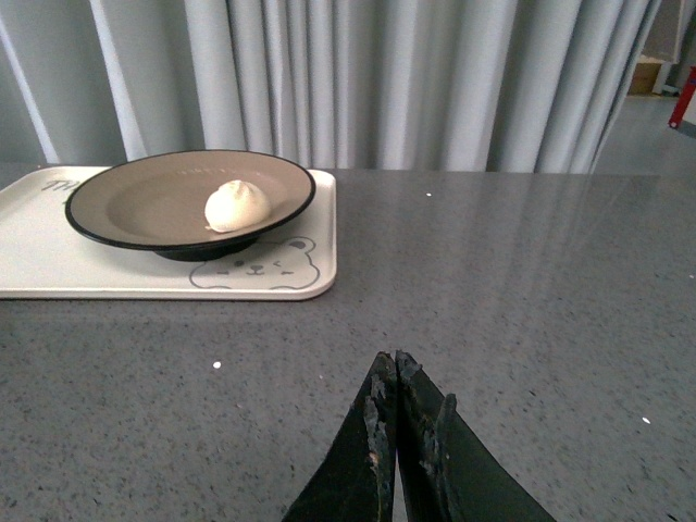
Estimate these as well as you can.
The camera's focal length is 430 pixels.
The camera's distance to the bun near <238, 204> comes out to 14.8 inches.
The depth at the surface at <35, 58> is 21.1 inches.
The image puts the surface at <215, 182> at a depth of 19.5 inches.
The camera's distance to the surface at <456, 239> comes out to 18.3 inches.
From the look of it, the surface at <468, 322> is 13.6 inches from the camera.
